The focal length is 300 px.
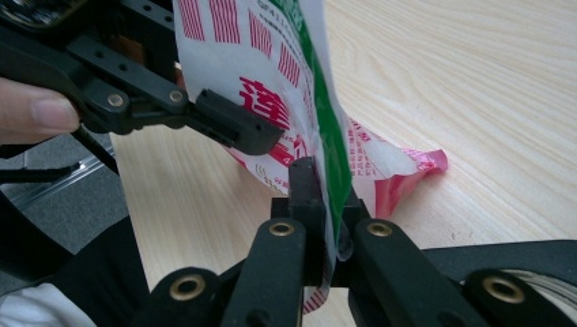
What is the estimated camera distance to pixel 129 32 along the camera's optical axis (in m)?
0.140

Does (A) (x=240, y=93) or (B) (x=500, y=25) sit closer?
(A) (x=240, y=93)

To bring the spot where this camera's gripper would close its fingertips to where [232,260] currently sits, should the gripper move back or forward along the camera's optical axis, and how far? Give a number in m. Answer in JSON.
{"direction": "forward", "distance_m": 0.089}

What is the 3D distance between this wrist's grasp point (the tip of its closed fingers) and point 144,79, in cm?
7.9

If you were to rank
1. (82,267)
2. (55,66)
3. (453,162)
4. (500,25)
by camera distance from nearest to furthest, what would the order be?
1. (55,66)
2. (453,162)
3. (500,25)
4. (82,267)

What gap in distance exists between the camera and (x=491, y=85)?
0.231 metres

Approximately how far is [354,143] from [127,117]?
4.35 inches

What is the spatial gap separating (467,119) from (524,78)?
2.39 inches

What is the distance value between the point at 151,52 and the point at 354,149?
11.6 cm

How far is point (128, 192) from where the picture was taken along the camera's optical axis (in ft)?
0.843

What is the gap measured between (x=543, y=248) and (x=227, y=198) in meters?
0.188

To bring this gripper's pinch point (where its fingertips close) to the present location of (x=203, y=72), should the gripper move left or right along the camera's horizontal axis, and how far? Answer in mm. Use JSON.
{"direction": "left", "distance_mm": 44}

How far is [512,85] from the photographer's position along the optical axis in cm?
22.7

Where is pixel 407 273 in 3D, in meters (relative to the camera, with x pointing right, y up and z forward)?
(0.023, -0.021, 0.057)

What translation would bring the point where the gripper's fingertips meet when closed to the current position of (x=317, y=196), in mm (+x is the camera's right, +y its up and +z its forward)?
(-1, -3, -30)

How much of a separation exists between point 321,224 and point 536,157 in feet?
0.628

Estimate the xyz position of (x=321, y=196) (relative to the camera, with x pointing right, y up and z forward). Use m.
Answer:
(0.009, -0.009, 0.082)

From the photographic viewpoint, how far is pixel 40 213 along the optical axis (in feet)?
3.788

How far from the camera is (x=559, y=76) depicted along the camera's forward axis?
0.222 m

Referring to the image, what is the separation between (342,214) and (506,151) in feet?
0.591

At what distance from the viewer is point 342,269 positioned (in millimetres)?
77

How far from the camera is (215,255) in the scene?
206 millimetres

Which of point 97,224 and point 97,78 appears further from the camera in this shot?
point 97,224

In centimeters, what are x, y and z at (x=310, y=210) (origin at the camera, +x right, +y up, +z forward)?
(0.6, -1.3, 7.9)

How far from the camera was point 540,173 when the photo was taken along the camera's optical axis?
0.185 m

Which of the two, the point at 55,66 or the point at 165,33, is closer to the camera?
the point at 55,66

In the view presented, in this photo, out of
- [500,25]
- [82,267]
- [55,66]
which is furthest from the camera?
[82,267]
